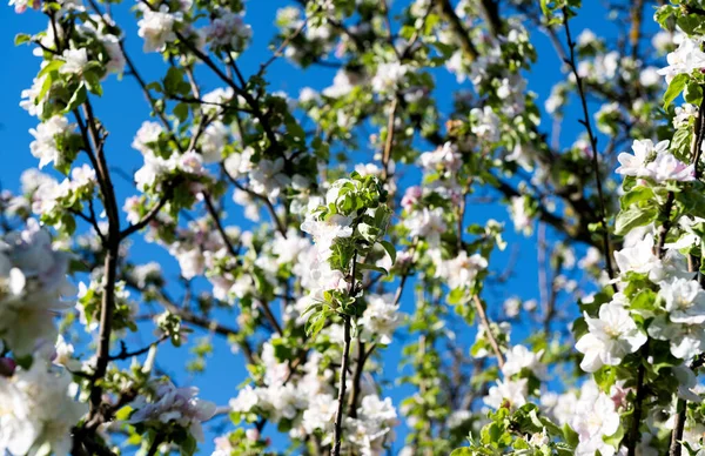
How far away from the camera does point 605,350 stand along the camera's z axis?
1625mm

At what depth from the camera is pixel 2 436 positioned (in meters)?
1.25

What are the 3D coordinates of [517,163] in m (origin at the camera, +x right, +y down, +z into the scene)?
(0.96, -0.37, 4.25)

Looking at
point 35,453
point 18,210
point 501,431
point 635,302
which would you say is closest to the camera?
point 35,453

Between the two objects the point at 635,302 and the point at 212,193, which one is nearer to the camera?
the point at 635,302

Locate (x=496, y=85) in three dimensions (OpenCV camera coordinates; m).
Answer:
(0.75, -0.75, 3.82)

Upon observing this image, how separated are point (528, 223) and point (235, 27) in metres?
2.24

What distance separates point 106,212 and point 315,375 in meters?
1.21

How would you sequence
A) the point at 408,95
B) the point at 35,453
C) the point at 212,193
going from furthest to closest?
the point at 408,95
the point at 212,193
the point at 35,453

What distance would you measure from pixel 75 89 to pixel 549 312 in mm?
5497

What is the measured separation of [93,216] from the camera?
3.03 meters

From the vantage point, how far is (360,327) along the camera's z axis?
287cm

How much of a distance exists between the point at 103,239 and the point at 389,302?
3.83 ft

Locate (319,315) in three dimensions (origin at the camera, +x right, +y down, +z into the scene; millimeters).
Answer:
(-84, 219, 1821)

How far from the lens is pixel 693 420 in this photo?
2.13 meters

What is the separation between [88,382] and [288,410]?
0.90m

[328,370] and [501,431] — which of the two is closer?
[501,431]

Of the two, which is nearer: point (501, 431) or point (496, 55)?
point (501, 431)

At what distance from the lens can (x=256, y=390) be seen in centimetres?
316

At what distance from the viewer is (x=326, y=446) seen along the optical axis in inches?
135

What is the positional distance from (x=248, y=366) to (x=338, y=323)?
49 cm

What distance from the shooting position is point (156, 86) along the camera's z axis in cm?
326

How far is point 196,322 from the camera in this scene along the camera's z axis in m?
5.37
